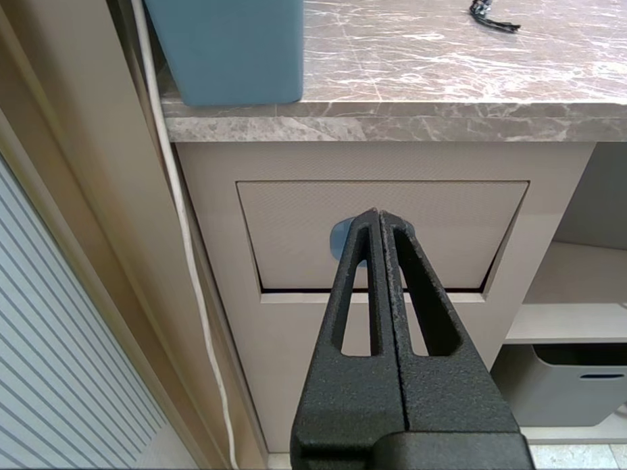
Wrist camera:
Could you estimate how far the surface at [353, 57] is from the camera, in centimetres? Roughly 40.6 centimetres.
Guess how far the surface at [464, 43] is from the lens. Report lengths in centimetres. Roughly 42.7 centimetres.
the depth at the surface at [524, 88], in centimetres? Roughly 35.3 centimetres.
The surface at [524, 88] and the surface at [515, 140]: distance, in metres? Roughly 0.042 metres.
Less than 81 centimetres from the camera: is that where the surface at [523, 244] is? Yes.
